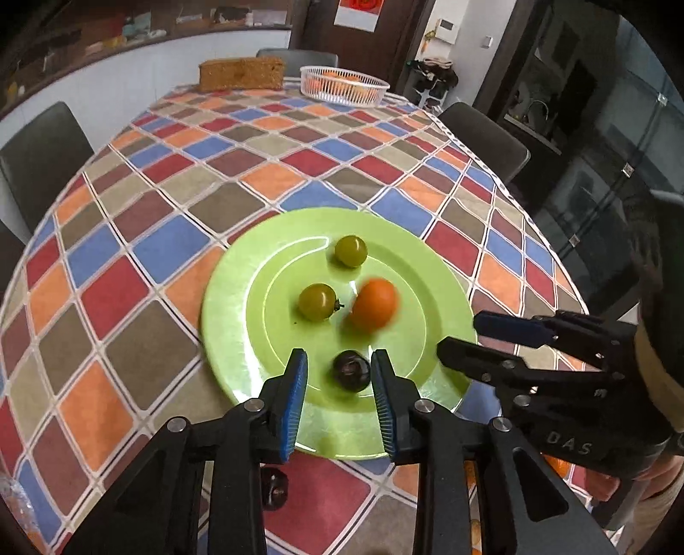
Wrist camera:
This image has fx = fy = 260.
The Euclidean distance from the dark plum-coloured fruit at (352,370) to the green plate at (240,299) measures 10 centimeters.
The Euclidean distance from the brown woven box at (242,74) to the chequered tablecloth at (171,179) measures 53 centimeters.
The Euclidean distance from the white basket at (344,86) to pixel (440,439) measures 72 centimeters.
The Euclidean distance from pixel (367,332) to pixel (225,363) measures 10 centimeters.
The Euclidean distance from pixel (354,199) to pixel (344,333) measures 18 centimeters.
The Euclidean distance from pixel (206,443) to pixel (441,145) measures 68 centimeters.
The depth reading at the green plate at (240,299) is 18 centimeters.
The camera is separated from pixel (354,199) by 31 centimeters.
